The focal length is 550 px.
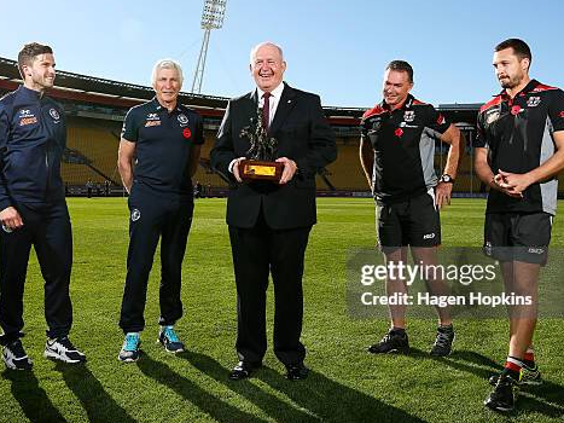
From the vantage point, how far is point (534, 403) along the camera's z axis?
3.11m

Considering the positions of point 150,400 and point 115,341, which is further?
point 115,341

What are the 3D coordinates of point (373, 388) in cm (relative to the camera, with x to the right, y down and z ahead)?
(54, 104, 327)

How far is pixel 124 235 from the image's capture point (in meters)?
11.9

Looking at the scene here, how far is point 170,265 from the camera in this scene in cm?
417

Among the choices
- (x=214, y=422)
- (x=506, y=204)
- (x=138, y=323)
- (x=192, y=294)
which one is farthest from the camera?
(x=192, y=294)

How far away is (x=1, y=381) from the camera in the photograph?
11.0 ft

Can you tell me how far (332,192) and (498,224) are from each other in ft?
168

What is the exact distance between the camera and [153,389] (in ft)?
10.6

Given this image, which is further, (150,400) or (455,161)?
(455,161)

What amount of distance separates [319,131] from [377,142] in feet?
2.96

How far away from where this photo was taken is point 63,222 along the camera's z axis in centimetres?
388

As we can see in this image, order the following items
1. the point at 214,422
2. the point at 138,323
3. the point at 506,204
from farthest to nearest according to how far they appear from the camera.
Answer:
the point at 138,323, the point at 506,204, the point at 214,422

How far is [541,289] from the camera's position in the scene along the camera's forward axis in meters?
6.46

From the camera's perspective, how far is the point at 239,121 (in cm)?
361

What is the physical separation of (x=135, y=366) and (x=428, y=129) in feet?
8.84

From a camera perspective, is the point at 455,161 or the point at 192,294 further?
the point at 192,294

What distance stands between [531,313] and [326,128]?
1.65 m

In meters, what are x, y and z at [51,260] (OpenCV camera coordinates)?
(-1.59, 0.34, 3.82)

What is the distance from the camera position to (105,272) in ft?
24.0

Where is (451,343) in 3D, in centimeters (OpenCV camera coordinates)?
(123, 96, 407)

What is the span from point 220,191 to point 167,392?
43.9 metres

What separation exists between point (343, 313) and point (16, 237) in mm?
2896
